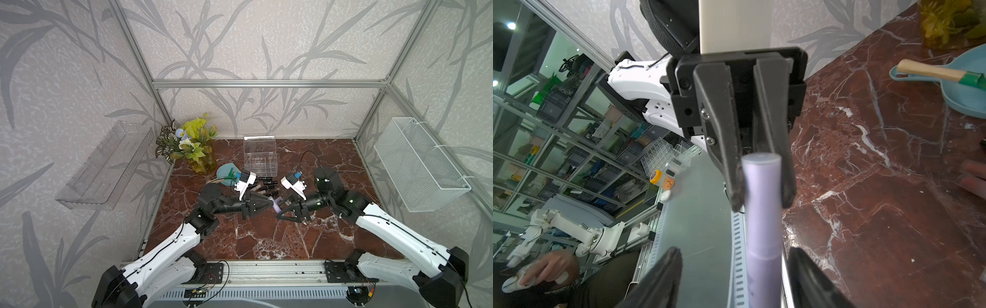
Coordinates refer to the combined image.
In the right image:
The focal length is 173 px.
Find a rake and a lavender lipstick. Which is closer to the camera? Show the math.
Rake: at (930, 71), depth ≈ 30.3 cm
Lavender lipstick: at (762, 226), depth ≈ 7.2 cm
Depths: 7.2 < 30.3
Answer: lavender lipstick
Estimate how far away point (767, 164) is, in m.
0.070
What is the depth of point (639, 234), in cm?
74.0
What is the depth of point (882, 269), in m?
0.251
